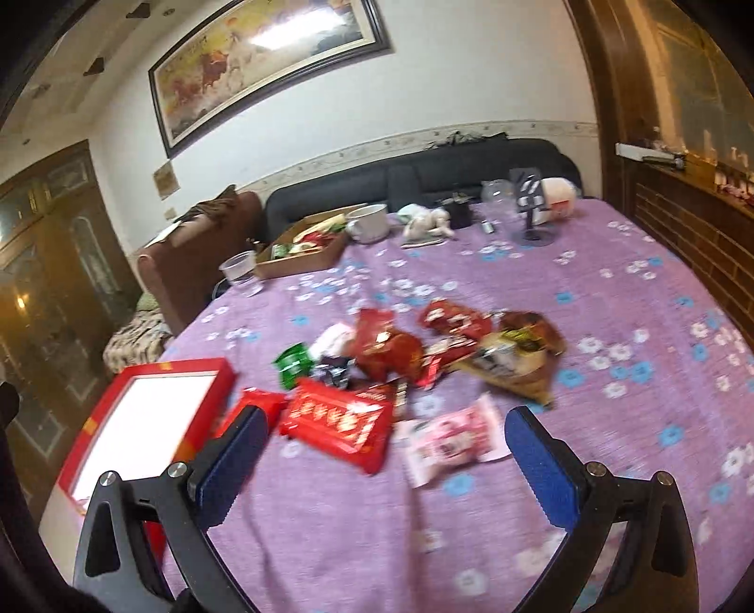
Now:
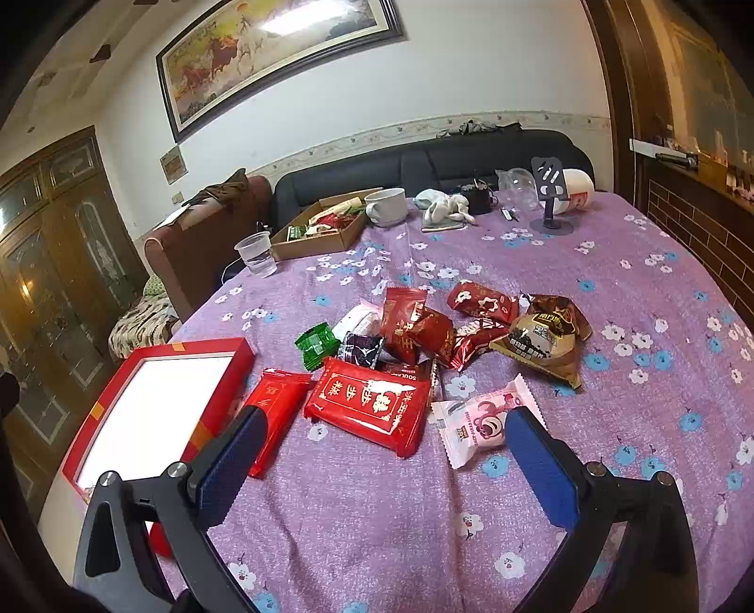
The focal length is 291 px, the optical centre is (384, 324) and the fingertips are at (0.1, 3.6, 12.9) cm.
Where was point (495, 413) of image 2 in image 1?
[457, 432]
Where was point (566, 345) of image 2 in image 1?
[535, 362]
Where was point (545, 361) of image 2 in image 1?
[512, 379]
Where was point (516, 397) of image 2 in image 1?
[481, 416]
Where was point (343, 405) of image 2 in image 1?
[312, 424]
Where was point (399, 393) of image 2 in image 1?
[364, 413]
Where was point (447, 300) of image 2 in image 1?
[419, 319]
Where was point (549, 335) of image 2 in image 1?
[516, 353]
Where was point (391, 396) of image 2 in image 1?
[357, 416]
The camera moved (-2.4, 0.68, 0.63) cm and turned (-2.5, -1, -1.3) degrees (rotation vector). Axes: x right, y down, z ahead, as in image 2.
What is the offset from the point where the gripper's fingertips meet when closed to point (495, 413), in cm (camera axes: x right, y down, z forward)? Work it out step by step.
Same point in image 1: (457, 432)
Lens distortion: too large to triangulate
Estimated depth ≈ 17.9 cm
Right of the camera ≈ 7.5 cm
Down from the camera ≈ 6.0 cm
Offset = (right, down, depth) - fingertips = (7.5, 6.0, 17.9) - (0.1, 3.6, 12.9) = (7.4, 2.4, 5.0) cm
Would closing now pinch that exact spot? no
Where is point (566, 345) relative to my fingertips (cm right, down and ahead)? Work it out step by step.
Same point in image 1: (535, 362)
Lens distortion: too large to triangulate
Estimated depth ≈ 20.1 cm
Right of the camera ≈ 14.7 cm
Down from the camera ≈ 1.7 cm
Offset = (right, down, depth) - fingertips = (14.7, 1.7, 20.1) - (0.1, 3.6, 12.9) = (14.6, -1.9, 7.2) cm
Would closing now pinch that exact spot? no
